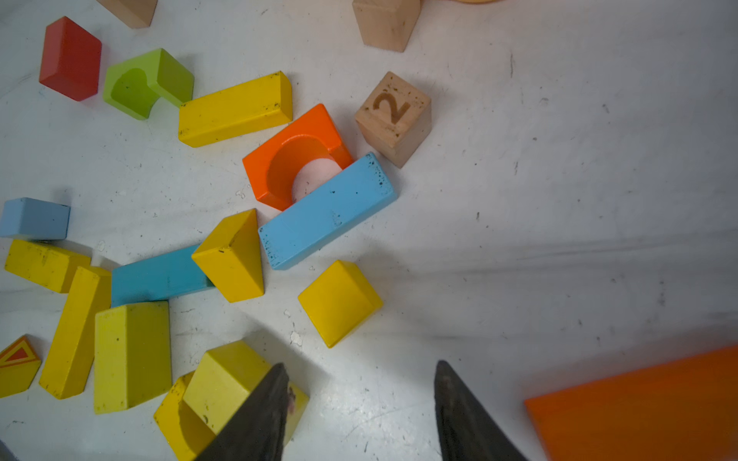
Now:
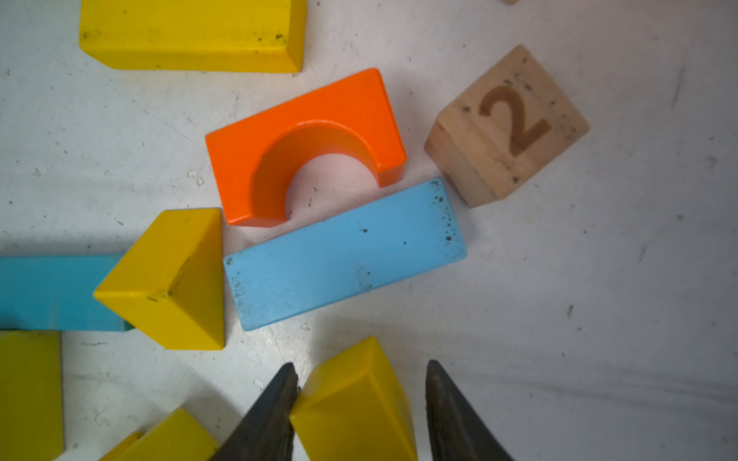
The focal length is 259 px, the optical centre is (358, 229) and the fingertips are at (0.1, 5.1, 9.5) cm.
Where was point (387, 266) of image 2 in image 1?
[349, 209]
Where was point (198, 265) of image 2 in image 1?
[244, 235]
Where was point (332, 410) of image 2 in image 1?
[325, 295]
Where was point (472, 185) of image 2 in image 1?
[387, 150]
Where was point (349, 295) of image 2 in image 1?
[331, 233]
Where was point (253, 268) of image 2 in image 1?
[274, 230]
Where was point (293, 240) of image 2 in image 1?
[295, 208]
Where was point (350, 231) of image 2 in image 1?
[325, 194]
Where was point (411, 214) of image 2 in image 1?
[357, 175]
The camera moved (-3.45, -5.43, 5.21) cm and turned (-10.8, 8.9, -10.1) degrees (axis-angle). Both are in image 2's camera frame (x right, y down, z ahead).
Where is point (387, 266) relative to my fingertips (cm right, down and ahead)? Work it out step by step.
Same point in image 1: (349, 209)
Lens distortion: small
Corrected for the turn = (349, 209) rotated by (10.8, -8.9, 10.1) degrees = (316, 153)
Shift in y = 153 - 266 = -113 px
Pixels from centre = 153 - 229 = -76 px
Depth = (focal length · move down - pixels from centre · move ahead) / shift = (259 · (-5.43) - (-76) · 5.21) / (-113) = (-1406.37 - (-395.96)) / (-113) = -1010.41 / (-113) = 8.9 cm
Right of the camera = (x - centre x) · depth / focal length = (387 - 358) · 8.9 / 259 = 1.0 cm
Down from the camera = (y - centre y) · depth / focal length = (266 - 229) · 8.9 / 259 = 1.3 cm
From the fingertips = (right, down, depth) - fingertips = (1.0, 1.3, 8.9) - (0.1, 5.1, 9.5) = (0.9, -3.8, -0.6) cm
Between the fingers? no
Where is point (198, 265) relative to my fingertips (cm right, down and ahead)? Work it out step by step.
Same point in image 1: (244, 235)
Lens distortion: small
Corrected for the turn = (244, 235) rotated by (10.8, -8.9, 10.1) degrees = (194, 158)
Shift in y = 158 - 265 = -107 px
Pixels from centre = 158 - 229 = -71 px
Depth = (focal length · move down - pixels from centre · move ahead) / shift = (259 · (-5.43) - (-71) · 5.21) / (-107) = (-1406.37 - (-369.91)) / (-107) = -1036.46 / (-107) = 9.7 cm
Right of the camera = (x - centre x) · depth / focal length = (198 - 358) · 9.7 / 259 = -6.0 cm
Down from the camera = (y - centre y) · depth / focal length = (265 - 229) · 9.7 / 259 = 1.3 cm
From the fingertips = (right, down, depth) - fingertips = (-6.0, 1.3, 9.7) - (0.1, 5.1, 9.5) = (-6.1, -3.8, 0.2) cm
Between the fingers? no
